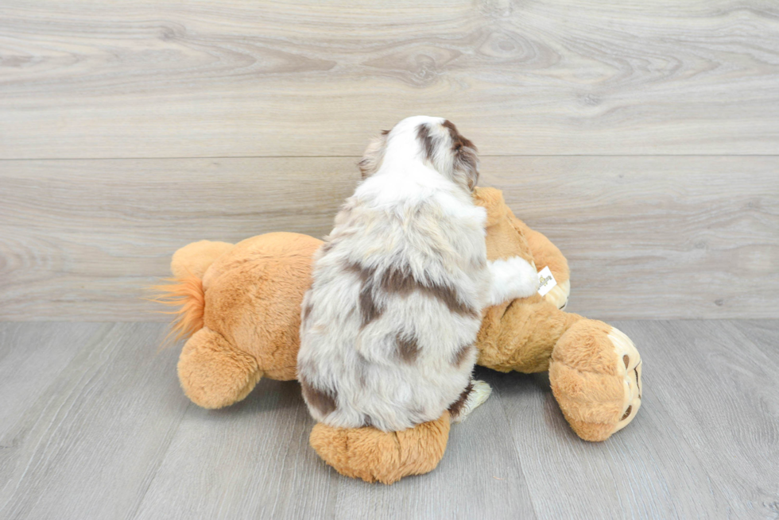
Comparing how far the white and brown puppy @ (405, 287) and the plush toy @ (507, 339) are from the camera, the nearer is the white and brown puppy.
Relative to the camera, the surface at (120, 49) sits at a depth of 0.772m.
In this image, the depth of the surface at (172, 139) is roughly 0.803m.
